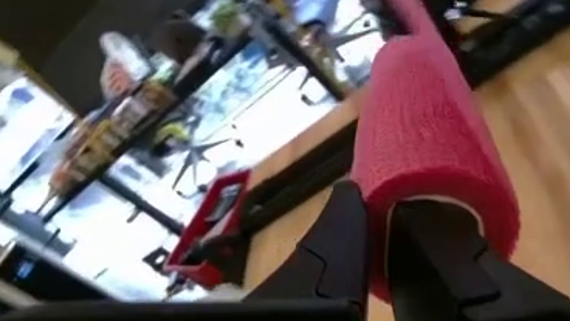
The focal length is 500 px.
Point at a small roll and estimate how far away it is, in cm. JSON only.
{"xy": [425, 148], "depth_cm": 9.8}
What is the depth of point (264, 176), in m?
0.82
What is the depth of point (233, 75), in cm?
370.1
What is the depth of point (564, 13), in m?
0.53
